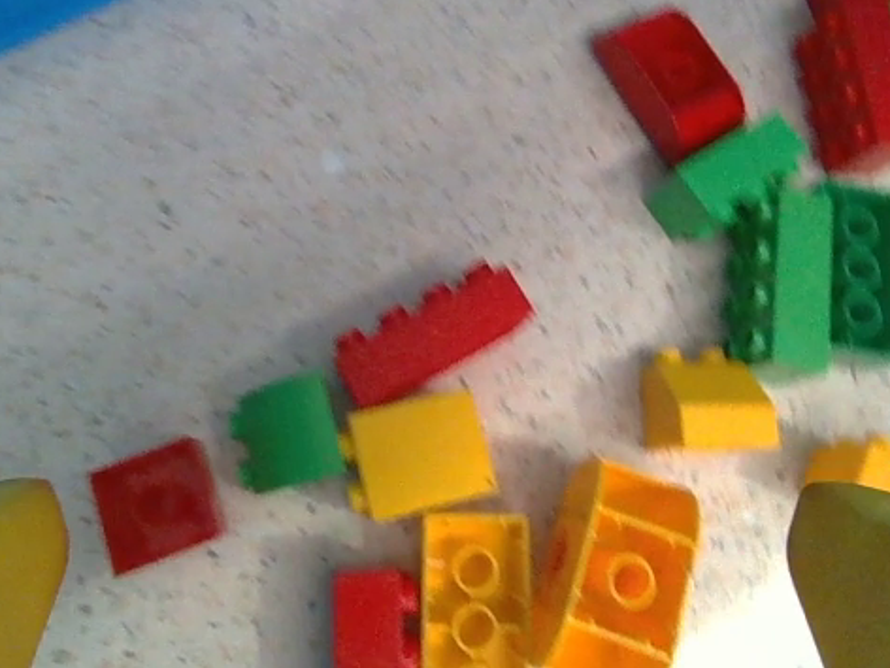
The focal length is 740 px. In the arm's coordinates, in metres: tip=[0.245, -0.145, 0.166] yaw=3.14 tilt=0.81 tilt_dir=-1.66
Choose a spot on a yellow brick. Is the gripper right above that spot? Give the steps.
Yellow brick: at (417, 451)
Where the gripper would land: (384, 514)
Gap right in the picture ≈ 0.010 m
Gap up in the picture ≈ 0.018 m
Picture right, in the arm's axes = (cos(yaw), sin(yaw)) = (cos(3.14), sin(3.14)) = (-1.000, 0.002)
Picture up, in the arm's axes = (-sin(yaw), cos(yaw)) = (-0.002, -1.000)
Move = gap right * picture right + gap up * picture up = 0.010 * (-1.000, 0.002) + 0.018 * (-0.002, -1.000) = (-0.010, -0.018) m
New position = tip + move = (0.245, -0.145) + (-0.010, -0.018) = (0.235, -0.163) m
Distance to move = sqrt((-0.010)^2 + (-0.018)^2) = 0.021 m
Lined up (within 0.02 m)? 0.021 >= 0.02, so no
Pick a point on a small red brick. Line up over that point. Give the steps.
Small red brick: at (155, 504)
Where the gripper would land: (384, 514)
Gap right in the picture ≈ -0.067 m
Gap up in the picture ≈ 0.002 m
Picture right, in the arm's axes = (cos(yaw), sin(yaw)) = (cos(3.14), sin(3.14)) = (-1.000, 0.002)
Picture up, in the arm's axes = (-sin(yaw), cos(yaw)) = (-0.002, -1.000)
Move = gap right * picture right + gap up * picture up = -0.067 * (-1.000, 0.002) + 0.002 * (-0.002, -1.000) = (0.067, -0.002) m
New position = tip + move = (0.245, -0.145) + (0.067, -0.002) = (0.312, -0.147) m
Distance to move = sqrt(0.067^2 + (-0.002)^2) = 0.067 m
Lined up before the move (within 0.02 m)? 0.067 >= 0.02, so no
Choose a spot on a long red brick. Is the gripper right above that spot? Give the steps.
Long red brick: at (432, 333)
Where the gripper would land: (384, 514)
Gap right in the picture ≈ 0.015 m
Gap up in the picture ≈ 0.054 m
Picture right, in the arm's axes = (cos(yaw), sin(yaw)) = (cos(3.14), sin(3.14)) = (-1.000, 0.002)
Picture up, in the arm's axes = (-sin(yaw), cos(yaw)) = (-0.002, -1.000)
Move = gap right * picture right + gap up * picture up = 0.015 * (-1.000, 0.002) + 0.054 * (-0.002, -1.000) = (-0.015, -0.054) m
New position = tip + move = (0.245, -0.145) + (-0.015, -0.054) = (0.230, -0.199) m
Distance to move = sqrt((-0.015)^2 + (-0.054)^2) = 0.056 m
Lined up (within 0.02 m)? 0.056 >= 0.02, so no
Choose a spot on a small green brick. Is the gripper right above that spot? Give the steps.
Small green brick: at (285, 431)
Where the gripper would land: (384, 514)
Gap right in the picture ≈ -0.030 m
Gap up in the picture ≈ 0.024 m
Picture right, in the arm's axes = (cos(yaw), sin(yaw)) = (cos(3.14), sin(3.14)) = (-1.000, 0.002)
Picture up, in the arm's axes = (-sin(yaw), cos(yaw)) = (-0.002, -1.000)
Move = gap right * picture right + gap up * picture up = -0.030 * (-1.000, 0.002) + 0.024 * (-0.002, -1.000) = (0.030, -0.024) m
New position = tip + move = (0.245, -0.145) + (0.030, -0.024) = (0.275, -0.169) m
Distance to move = sqrt(0.030^2 + (-0.024)^2) = 0.038 m
Lined up (within 0.02 m)? 0.038 >= 0.02, so no
